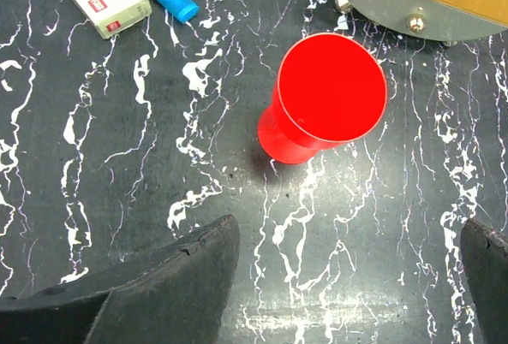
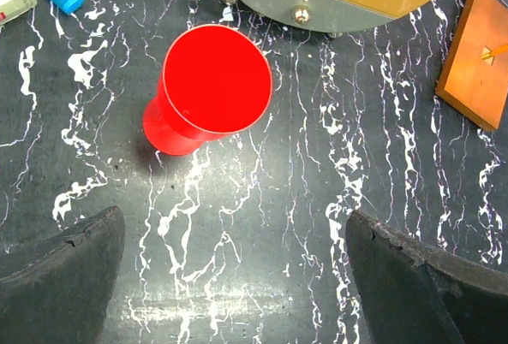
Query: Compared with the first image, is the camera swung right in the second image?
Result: yes
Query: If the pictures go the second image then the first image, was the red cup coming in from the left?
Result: yes
